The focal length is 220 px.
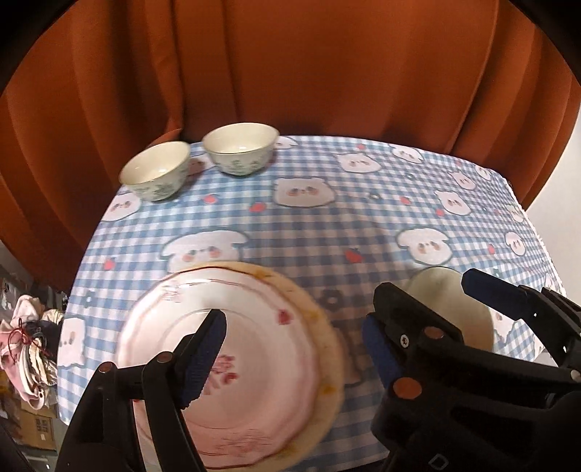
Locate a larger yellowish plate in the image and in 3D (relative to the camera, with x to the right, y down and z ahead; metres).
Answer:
(324, 326), at (0.028, 0.063, 0.186)

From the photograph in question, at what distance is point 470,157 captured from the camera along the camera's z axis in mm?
507

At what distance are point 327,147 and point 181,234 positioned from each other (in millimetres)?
359

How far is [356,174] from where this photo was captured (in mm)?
401

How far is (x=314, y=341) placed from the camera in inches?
6.94

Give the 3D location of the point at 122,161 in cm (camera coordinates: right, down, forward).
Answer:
(-41.0, -22.1, 38.8)

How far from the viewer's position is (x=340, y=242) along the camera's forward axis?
11.72 inches

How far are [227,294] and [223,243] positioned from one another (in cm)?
10.8

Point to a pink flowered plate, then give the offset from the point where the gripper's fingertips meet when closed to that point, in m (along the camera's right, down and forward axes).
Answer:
(251,341), offset (-0.037, 0.043, 0.054)

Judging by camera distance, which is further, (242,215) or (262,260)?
(242,215)

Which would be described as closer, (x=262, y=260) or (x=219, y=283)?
(x=219, y=283)

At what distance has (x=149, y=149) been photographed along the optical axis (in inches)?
12.04

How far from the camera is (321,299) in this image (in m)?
0.247

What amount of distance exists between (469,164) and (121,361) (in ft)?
2.930

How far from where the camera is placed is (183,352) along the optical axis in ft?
0.254

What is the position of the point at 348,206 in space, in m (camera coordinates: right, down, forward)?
(0.088, -0.074, 0.340)

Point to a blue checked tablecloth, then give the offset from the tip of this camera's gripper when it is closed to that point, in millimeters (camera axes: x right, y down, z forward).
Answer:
[326, 225], offset (48, -75, 183)

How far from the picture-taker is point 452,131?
43.9 cm

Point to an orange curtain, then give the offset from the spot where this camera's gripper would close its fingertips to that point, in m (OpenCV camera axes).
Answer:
(309, 61), offset (0.032, -0.413, 0.188)

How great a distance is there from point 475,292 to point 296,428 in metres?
0.163

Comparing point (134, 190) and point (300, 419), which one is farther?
point (134, 190)
